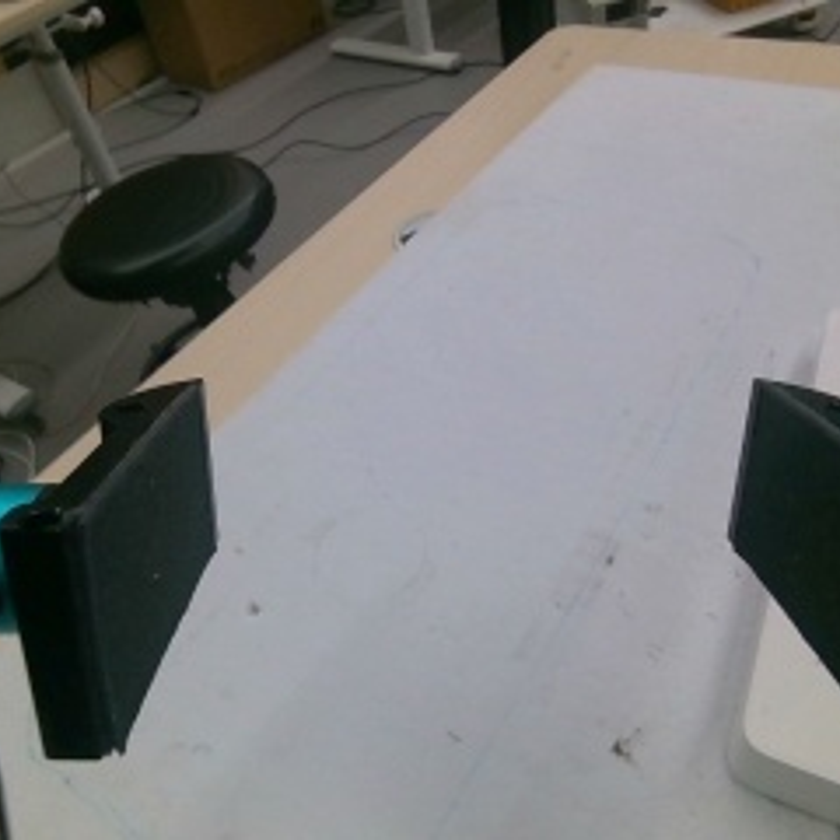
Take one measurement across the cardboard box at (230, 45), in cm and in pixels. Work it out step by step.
Physical span: about 48.9 cm
Edges: (152, 45), (299, 45)
Span in pixels = 299 - 152 = 147 px
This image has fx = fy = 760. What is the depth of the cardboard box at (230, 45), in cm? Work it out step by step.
Depth = focal length * physical span / span in pixels = 760 * 48.9 / 147 = 252.8 cm
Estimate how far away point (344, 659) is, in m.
0.30
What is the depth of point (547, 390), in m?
0.38
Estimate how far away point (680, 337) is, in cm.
39.3
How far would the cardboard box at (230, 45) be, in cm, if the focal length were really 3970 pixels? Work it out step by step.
Depth = focal length * physical span / span in pixels = 3970 * 48.9 / 147 = 1320.6 cm
